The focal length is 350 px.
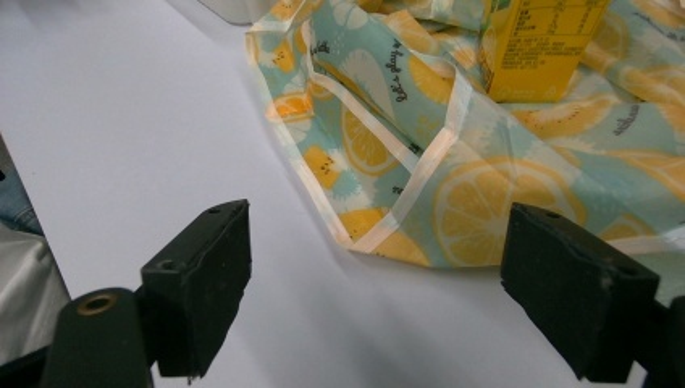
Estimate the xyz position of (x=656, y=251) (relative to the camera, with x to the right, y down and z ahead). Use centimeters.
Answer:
(10.0, 1.8, 11.0)

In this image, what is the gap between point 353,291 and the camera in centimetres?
14.5

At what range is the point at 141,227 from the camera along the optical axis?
0.174 metres

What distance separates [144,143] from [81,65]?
0.379ft

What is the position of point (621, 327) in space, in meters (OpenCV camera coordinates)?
(0.052, 0.025, 0.065)

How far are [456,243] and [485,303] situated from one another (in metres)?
0.027

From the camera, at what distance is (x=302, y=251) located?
0.158 m

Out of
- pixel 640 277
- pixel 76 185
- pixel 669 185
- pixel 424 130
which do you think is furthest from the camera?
pixel 76 185

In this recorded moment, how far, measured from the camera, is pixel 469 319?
135 millimetres

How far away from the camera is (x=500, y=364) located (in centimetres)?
12.5

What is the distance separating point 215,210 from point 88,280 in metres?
0.113

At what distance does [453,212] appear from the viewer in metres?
0.131

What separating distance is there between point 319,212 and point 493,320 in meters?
0.087

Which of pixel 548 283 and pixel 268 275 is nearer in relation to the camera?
pixel 548 283

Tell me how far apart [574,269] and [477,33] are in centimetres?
21.6

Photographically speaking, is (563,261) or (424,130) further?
(424,130)

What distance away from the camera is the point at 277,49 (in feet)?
0.769

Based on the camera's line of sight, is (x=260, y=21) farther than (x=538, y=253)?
Yes

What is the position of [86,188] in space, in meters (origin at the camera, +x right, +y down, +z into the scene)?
(-0.140, -0.004, 0.191)

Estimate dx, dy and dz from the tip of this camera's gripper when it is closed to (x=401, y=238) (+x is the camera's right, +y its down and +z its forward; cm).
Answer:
(1.6, 1.0, 3.2)

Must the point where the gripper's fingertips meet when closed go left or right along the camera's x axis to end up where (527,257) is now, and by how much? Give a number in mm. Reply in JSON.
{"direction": "right", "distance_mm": 37}

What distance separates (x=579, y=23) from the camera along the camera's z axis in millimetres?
163

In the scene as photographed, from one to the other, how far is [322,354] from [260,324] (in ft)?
0.092

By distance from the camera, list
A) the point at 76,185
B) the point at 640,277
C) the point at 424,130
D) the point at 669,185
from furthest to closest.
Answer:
1. the point at 76,185
2. the point at 424,130
3. the point at 669,185
4. the point at 640,277

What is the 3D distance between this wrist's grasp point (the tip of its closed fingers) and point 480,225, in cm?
4.4

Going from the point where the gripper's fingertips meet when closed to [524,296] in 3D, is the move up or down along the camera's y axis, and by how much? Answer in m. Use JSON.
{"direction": "down", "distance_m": 0.017}

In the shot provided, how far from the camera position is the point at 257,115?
210mm
